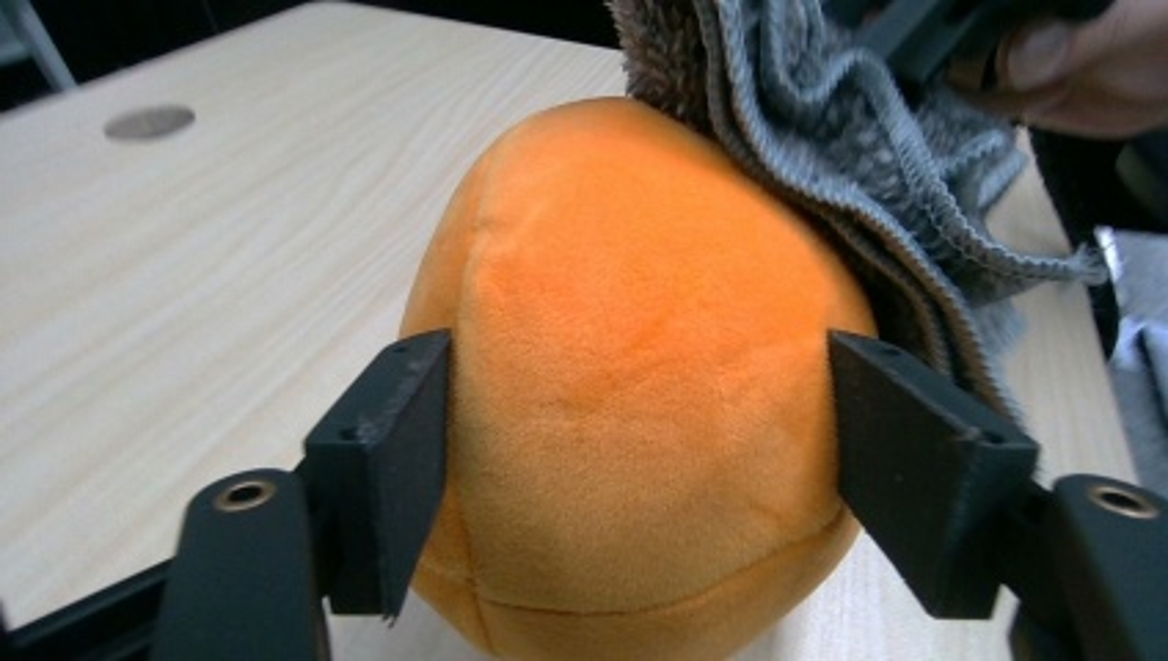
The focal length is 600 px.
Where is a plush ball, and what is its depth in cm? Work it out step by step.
Location: (637, 290)
Opposite edges: (453, 380), (827, 380)
Size in the image = 827 - 453 = 374 px
Actual size ≈ 5.7 cm
Depth = focal length · actual size / size in the image = 600 · 5.7 / 374 = 9.1 cm
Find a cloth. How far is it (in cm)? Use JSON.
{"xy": [899, 172], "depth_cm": 12.3}
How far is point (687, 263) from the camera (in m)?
0.09
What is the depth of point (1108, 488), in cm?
6.2
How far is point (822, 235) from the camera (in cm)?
12.4
